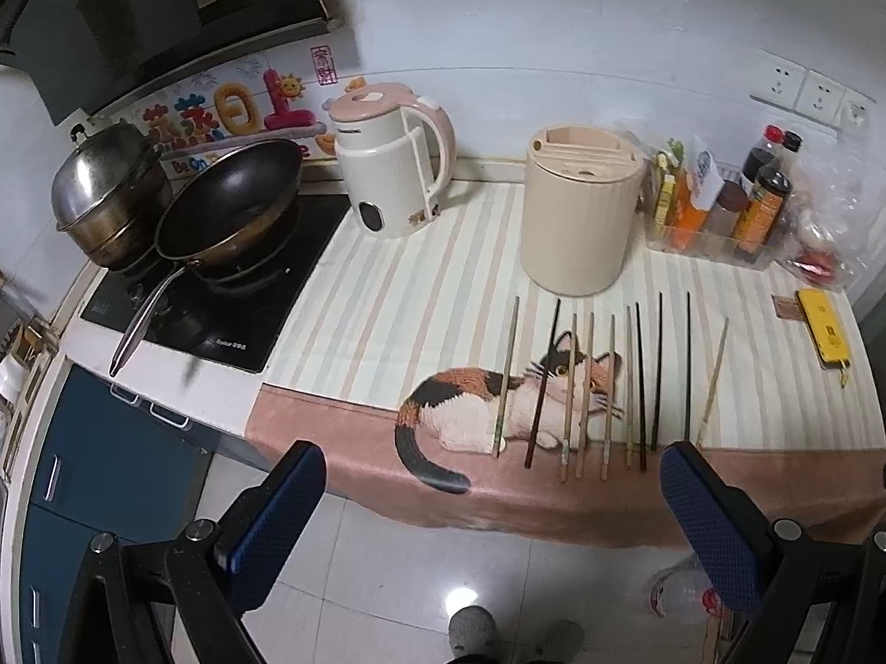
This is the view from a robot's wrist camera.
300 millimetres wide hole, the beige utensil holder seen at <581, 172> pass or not yes
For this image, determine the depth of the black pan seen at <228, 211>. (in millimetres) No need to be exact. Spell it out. six hundred fifty-five millimetres
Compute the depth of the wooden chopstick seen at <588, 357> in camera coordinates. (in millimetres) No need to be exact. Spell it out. five hundred ten millimetres
